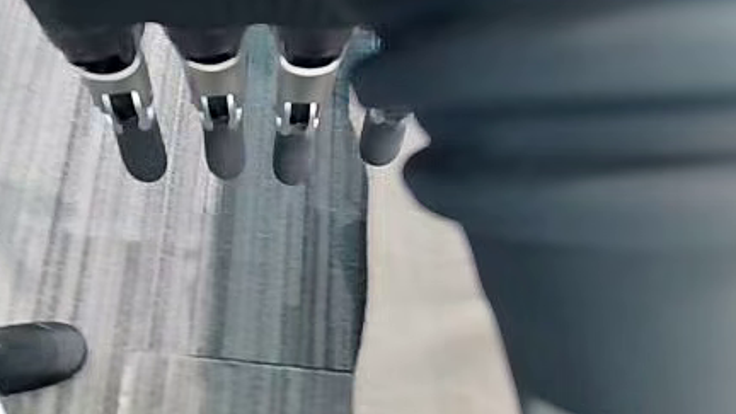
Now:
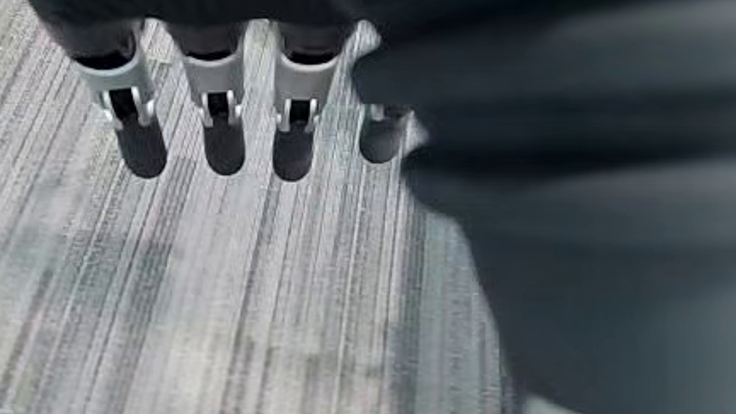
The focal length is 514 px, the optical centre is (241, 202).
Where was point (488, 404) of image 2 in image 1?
[291, 274]
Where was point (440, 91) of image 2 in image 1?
on the gripper
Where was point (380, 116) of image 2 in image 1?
on the gripper
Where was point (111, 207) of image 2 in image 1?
out of view
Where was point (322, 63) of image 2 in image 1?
on the gripper
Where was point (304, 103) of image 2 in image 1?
on the gripper
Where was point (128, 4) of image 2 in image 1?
on the gripper
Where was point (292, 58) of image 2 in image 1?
on the gripper
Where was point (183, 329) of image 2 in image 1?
out of view
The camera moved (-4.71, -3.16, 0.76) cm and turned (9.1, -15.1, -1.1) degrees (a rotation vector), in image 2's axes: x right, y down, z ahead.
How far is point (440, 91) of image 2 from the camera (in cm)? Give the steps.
In image 1: it moves with the camera, so can't triangulate
Depth ~ 6.3 cm
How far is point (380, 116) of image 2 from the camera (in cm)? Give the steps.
In image 1: it moves with the camera, so can't triangulate
Depth ~ 15.2 cm
